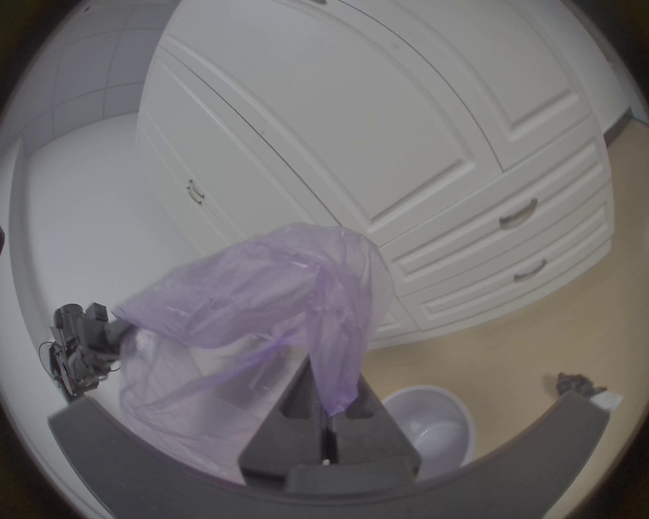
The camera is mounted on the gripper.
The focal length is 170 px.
Operator: How much farther than point x=416, y=127 is point x=468, y=298 from the camera?
A) 320 mm
B) 69 mm
C) 148 mm
D) 692 mm
Robot: C
Operator: How much farther than point x=467, y=182 is point x=308, y=201 from the camera?
A) 964 mm
B) 545 mm
C) 308 mm
D) 174 mm
Robot: D
Operator: How much distance separates the camera from point x=336, y=200?
A) 256 mm
B) 435 mm
Robot: B
Operator: Say the depth of point x=327, y=199.
A) 442 mm
B) 97 mm
C) 207 mm
Robot: A
Operator: is the camera less than 200 mm away from point x=276, y=183
A) Yes
B) No
Robot: B
Operator: how far is it point x=416, y=127 to point x=468, y=298
A) 478 mm
B) 298 mm
Robot: A
